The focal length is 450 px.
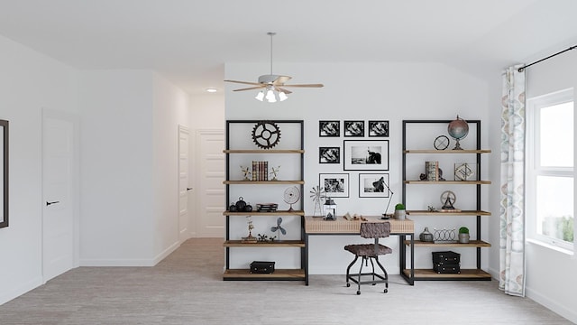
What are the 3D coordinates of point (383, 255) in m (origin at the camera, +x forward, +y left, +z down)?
(5.51, -1.17, 1.14)

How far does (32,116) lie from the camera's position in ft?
17.2

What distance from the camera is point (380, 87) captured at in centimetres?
589

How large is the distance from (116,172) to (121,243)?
99cm

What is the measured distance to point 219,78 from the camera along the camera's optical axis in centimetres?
698

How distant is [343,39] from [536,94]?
212 cm

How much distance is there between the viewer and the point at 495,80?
5637 mm

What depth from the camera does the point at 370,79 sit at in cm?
589

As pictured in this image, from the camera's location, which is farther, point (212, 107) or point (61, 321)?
point (212, 107)

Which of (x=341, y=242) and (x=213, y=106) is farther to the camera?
(x=213, y=106)

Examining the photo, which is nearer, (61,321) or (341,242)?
(61,321)

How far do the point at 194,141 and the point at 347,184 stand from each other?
3.91m

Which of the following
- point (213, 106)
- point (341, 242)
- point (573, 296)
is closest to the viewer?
point (573, 296)

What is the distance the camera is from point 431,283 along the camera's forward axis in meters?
5.41

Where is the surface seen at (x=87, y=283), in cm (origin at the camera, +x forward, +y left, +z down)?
(542, 245, 146)

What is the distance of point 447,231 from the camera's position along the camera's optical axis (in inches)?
230

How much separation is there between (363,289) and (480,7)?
10.5 ft

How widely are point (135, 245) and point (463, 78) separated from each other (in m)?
5.00

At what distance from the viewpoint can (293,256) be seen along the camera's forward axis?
5848mm

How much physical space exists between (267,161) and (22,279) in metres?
3.13

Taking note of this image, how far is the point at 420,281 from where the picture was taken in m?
5.48

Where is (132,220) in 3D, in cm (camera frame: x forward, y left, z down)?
(625, 218, 81)

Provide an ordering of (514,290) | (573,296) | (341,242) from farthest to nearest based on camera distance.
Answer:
(341,242)
(514,290)
(573,296)
